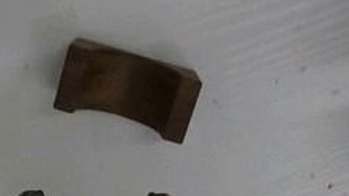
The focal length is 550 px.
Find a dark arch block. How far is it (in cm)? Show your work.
Location: (128, 87)
Opposite edges: (62, 71), (192, 108)
Span in pixels = √((192 − 62)² + (108 − 71)²) = 135 px
Physical span ≈ 5.9 cm
Depth = focal length × physical span / span in pixels = 550 × 5.9 / 135 = 24.0 cm
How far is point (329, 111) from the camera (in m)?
0.266
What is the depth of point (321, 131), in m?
0.269
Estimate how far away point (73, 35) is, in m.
0.261
